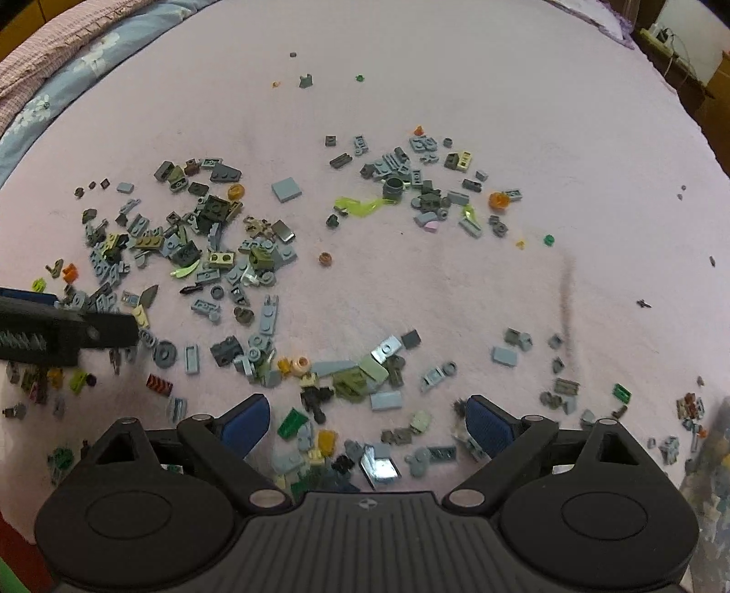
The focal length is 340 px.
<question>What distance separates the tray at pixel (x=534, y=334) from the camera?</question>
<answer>This photo doesn't show any tray.</answer>
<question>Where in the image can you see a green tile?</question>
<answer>(x=292, y=424)</answer>
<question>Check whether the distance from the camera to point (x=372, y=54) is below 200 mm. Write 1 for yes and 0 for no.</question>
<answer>0</answer>
